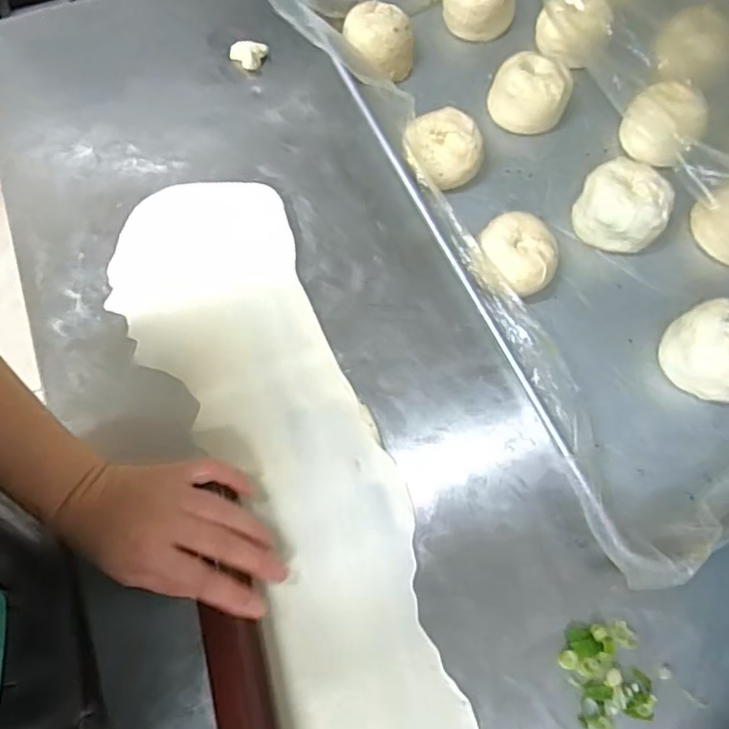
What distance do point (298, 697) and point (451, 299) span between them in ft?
1.068

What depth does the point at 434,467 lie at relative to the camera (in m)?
0.479

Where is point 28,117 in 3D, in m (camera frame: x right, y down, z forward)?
(-0.335, -0.247, 0.612)

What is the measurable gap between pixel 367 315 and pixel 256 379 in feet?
0.355

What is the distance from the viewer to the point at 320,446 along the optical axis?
0.479 metres

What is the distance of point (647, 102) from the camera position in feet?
1.765

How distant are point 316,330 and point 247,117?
26.2 centimetres

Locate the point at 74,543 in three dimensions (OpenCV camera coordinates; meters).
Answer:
(-0.193, 0.119, 0.408)

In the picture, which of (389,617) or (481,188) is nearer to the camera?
(389,617)

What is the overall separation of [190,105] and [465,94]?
287 millimetres

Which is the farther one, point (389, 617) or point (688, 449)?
point (688, 449)

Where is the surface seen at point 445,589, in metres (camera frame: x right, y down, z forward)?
(0.060, 0.165, 0.452)

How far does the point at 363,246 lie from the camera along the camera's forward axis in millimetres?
542

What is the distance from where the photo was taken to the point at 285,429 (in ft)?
1.585

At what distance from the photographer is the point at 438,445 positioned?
482 millimetres

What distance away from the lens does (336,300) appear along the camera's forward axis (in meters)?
0.526

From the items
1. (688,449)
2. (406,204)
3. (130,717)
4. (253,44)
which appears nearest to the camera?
(130,717)

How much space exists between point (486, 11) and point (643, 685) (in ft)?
1.938

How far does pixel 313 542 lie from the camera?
18.08 inches

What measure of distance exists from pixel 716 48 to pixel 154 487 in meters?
0.625

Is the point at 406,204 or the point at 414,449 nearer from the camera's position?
the point at 414,449

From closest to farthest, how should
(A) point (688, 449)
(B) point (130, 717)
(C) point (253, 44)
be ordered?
1. (B) point (130, 717)
2. (A) point (688, 449)
3. (C) point (253, 44)

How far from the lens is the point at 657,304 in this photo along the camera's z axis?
0.529 m
